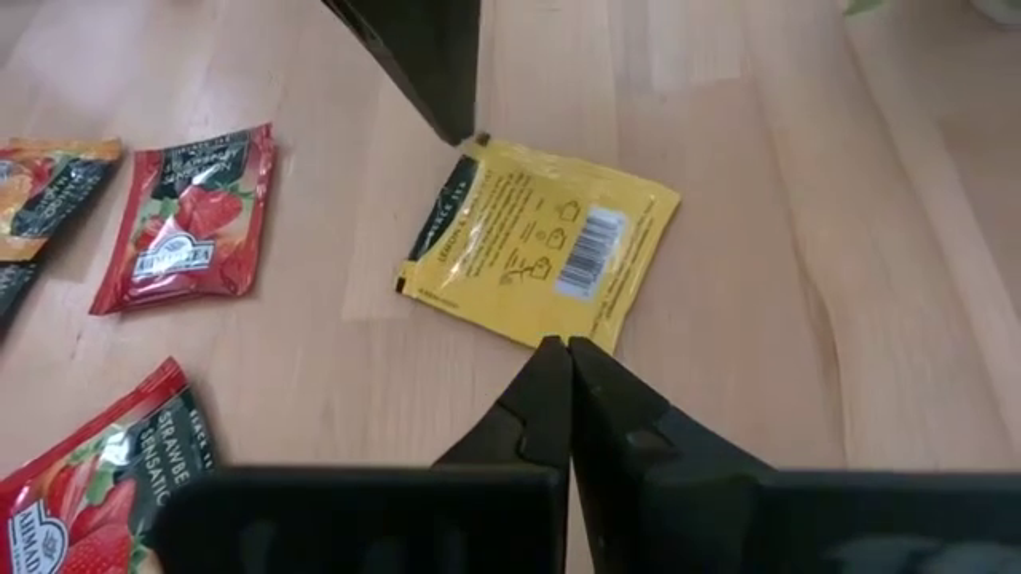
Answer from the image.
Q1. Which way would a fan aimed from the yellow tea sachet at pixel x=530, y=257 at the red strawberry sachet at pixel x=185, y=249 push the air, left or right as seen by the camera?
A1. left

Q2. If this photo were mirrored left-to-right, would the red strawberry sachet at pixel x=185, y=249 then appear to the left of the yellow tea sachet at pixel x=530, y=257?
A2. no

